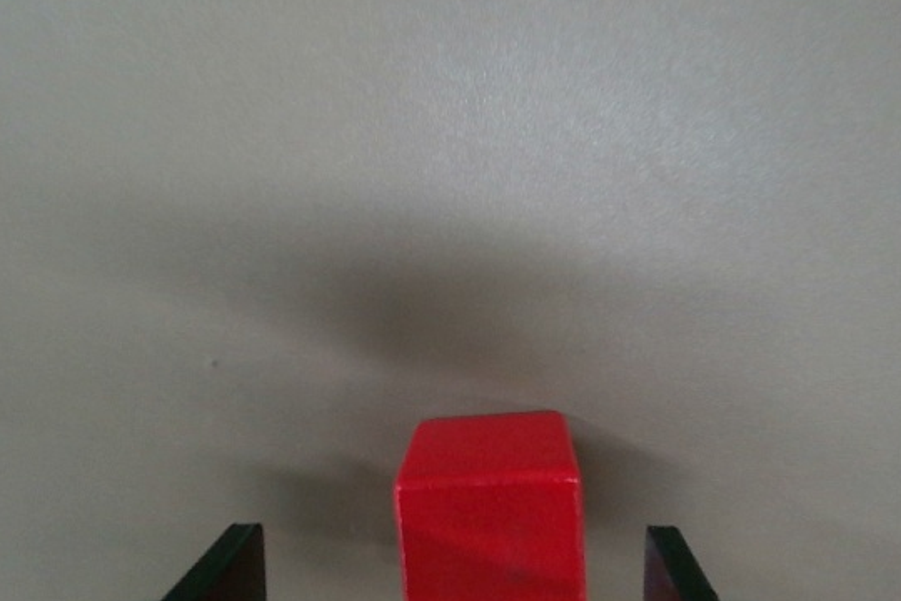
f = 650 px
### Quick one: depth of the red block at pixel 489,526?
about 6.7 inches

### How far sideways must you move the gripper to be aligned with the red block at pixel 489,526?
right 0.3 inches

